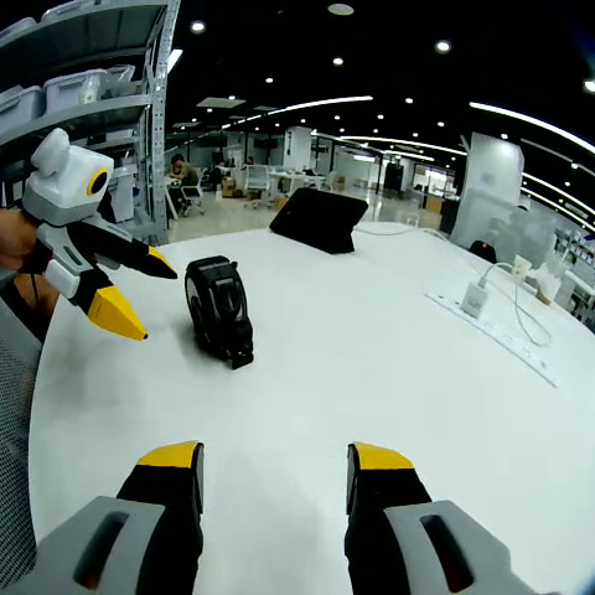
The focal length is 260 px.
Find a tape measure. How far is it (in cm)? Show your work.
Position in the image: (217, 304)
Edge pixels: (208, 259), (229, 361)
Apparent size = sqrt((229 - 208)^2 + (361 - 259)^2) = 104 px
Actual size: about 10.2 cm
Distance = focal length * actual size / apparent size = 260 * 10.2 / 104 = 25.5 cm
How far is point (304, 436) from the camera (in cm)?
18.8
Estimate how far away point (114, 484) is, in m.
0.13
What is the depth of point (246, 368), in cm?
24.9
